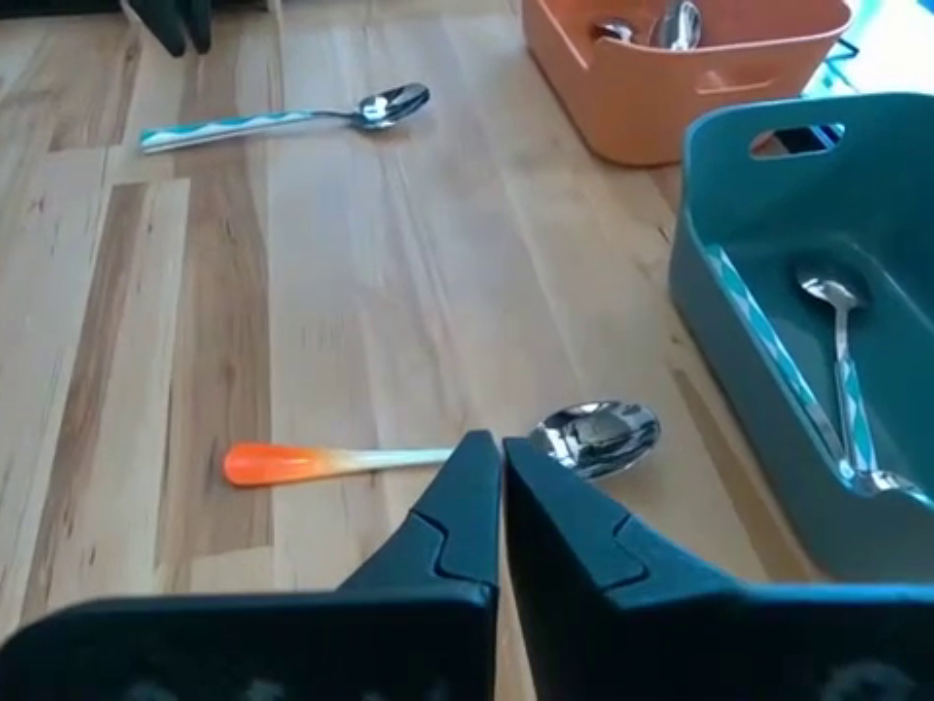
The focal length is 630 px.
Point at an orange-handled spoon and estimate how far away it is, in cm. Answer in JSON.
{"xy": [259, 464], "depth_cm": 25.2}
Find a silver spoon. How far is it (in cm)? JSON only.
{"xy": [386, 108], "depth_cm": 39.4}
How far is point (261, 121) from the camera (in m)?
0.394
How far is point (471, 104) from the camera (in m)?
0.414
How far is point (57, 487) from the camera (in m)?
0.248
